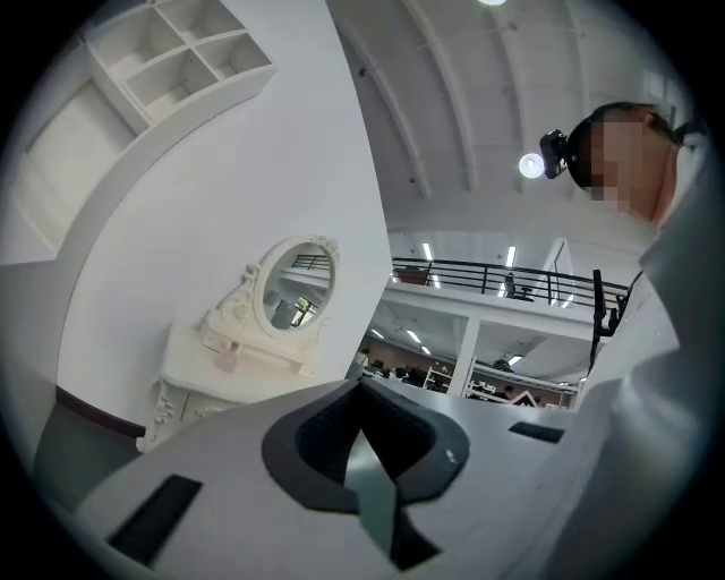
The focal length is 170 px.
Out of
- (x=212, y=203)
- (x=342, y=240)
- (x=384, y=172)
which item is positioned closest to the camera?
(x=212, y=203)

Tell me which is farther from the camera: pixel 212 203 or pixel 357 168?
pixel 357 168

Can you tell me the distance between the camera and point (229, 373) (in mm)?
485

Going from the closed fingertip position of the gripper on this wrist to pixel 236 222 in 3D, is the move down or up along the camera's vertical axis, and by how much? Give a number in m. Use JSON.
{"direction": "up", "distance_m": 0.374}

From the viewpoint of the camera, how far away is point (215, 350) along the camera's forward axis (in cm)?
55.3

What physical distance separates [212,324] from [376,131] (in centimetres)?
535.0

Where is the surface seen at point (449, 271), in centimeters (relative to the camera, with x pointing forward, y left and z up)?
(380.0, -209.4, 45.0)

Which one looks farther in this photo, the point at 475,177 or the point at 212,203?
the point at 475,177

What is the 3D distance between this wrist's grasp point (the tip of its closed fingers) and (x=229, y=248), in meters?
0.873

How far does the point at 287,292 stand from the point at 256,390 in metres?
0.573

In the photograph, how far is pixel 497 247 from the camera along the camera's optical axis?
416.8 cm

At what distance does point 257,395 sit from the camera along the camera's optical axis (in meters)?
0.479

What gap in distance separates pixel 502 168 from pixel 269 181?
17.023 ft

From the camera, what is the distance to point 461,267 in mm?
3710

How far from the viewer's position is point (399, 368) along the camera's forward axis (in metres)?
6.421

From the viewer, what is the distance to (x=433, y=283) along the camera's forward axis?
389.5cm

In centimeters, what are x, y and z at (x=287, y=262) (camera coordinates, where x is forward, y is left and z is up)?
(93.3, 42.7, 16.1)

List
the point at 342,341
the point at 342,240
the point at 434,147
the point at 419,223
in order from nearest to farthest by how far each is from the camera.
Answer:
1. the point at 342,240
2. the point at 342,341
3. the point at 434,147
4. the point at 419,223

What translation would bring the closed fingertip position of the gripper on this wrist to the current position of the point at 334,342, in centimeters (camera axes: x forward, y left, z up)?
(118.8, 21.6, -36.0)

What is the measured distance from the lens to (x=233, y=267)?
0.700 meters

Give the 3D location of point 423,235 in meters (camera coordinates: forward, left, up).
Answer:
(5.056, -1.940, 1.733)

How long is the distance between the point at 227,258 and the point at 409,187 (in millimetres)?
5054

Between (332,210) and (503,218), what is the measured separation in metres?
5.088

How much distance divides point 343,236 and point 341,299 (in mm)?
476

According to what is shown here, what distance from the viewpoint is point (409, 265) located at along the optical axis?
13.932ft

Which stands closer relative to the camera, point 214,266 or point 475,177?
point 214,266

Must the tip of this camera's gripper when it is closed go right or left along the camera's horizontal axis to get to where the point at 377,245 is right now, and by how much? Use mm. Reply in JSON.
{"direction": "right", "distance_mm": 154}
